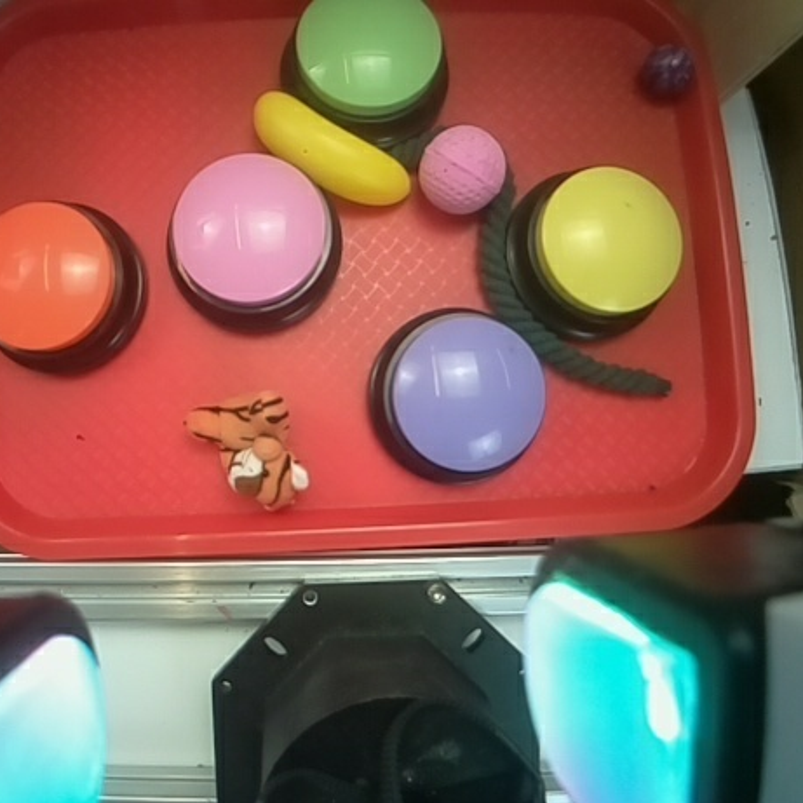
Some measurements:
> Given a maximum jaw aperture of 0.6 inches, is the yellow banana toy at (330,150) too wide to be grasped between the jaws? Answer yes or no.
yes
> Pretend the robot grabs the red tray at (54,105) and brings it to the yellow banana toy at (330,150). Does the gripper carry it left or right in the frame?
right
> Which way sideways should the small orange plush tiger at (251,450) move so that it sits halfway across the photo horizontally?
right
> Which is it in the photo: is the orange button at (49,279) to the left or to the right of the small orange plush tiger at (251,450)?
left
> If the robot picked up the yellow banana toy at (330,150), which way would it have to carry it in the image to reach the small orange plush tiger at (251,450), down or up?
down
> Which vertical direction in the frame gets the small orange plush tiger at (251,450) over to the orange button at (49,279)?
up
